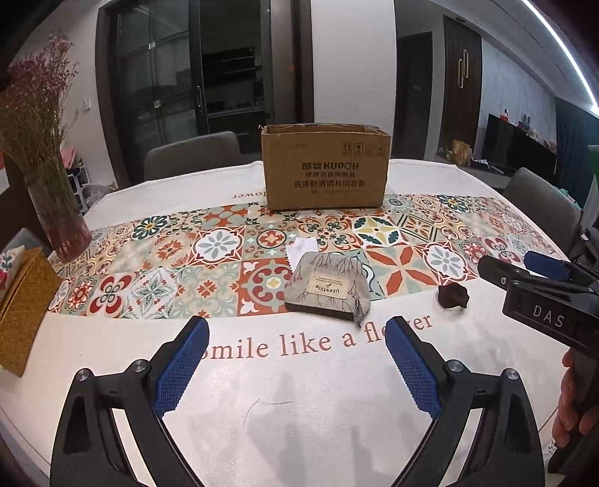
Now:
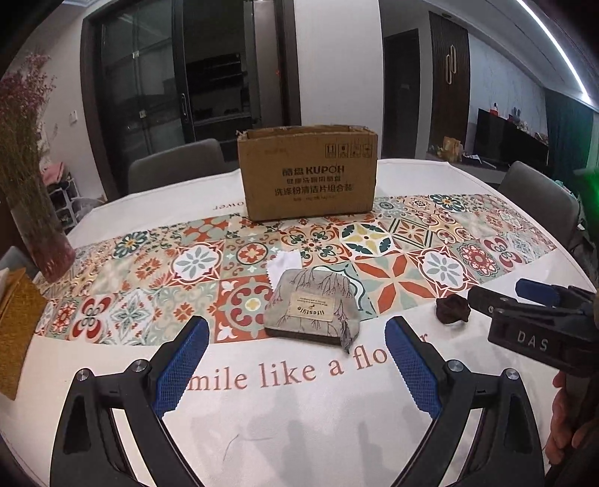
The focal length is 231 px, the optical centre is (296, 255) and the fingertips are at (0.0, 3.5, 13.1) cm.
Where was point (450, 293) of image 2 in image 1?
[451, 282]
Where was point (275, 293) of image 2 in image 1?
[295, 273]
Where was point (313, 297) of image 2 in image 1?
[329, 277]
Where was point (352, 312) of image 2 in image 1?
[364, 292]
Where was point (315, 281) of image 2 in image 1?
[331, 263]
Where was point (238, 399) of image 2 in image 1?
[259, 367]
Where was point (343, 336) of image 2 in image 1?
[356, 312]
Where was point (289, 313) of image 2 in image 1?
[308, 290]
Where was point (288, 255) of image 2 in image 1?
[306, 241]
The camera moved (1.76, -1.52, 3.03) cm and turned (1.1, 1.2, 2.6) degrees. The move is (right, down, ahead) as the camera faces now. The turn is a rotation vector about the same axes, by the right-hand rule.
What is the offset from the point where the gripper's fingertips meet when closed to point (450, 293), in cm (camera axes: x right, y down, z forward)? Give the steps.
In image 1: (451, 282)
Lens distortion: too large to triangulate
Depth by eye: about 25.7 cm
Right of the camera: about 20.7 cm
Down from the camera: about 5.1 cm
Offset = (right, down, depth) - fingertips = (20.7, 5.1, 25.7) - (0.0, 3.5, 13.1) = (20.7, 1.6, 12.6) cm
Between the fingers? no
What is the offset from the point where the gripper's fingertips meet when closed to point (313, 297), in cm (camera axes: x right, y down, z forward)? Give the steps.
In image 1: (329, 277)
Lens distortion: small
Without the rotation = (329, 277) rotated by (-1.1, -1.2, -2.6) degrees = (325, 280)
Parallax in y = 280 - 297 = -17 px
Pixels from centre = 280 - 255 = 25 px
Depth = (focal length * move down - pixels from centre * move ahead) / parallax = (231 * (-1.52) - 25 * 3.03) / (-17) = (-351.12 - 75.75) / (-17) = -426.87 / (-17) = 25.1 cm
Right of the camera = (x - centre x) * depth / focal length = (313 - 296) * 25.1 / 231 = 1.8 cm
Down from the camera = (y - centre y) * depth / focal length = (297 - 255) * 25.1 / 231 = 4.6 cm
Offset = (right, down, depth) - fingertips = (1.8, 4.6, 25.1) - (0.0, 3.5, 13.1) = (1.8, 1.1, 12.0) cm
Between the fingers? no
